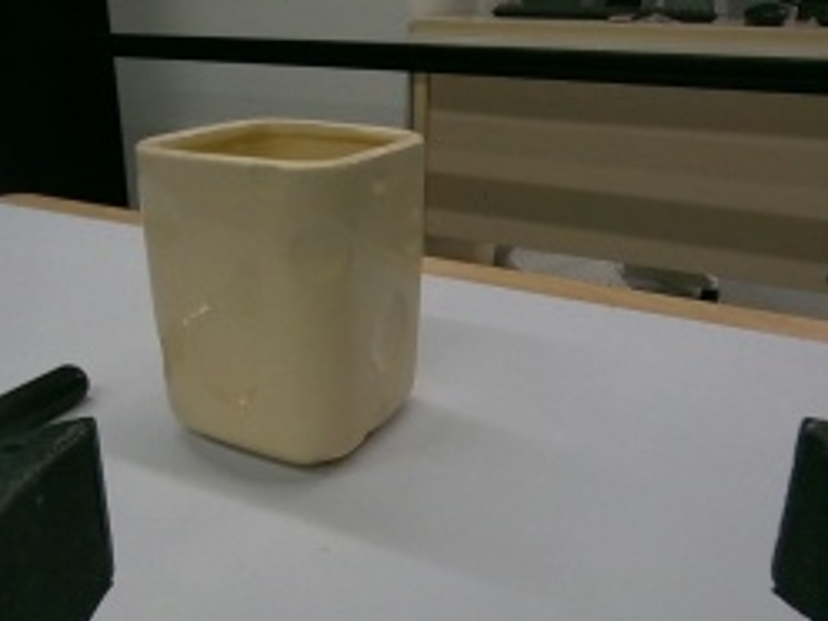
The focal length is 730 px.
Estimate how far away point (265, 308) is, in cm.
23.2
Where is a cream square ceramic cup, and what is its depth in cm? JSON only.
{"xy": [282, 198], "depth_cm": 21.2}
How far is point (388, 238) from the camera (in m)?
0.24
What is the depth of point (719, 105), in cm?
119.8
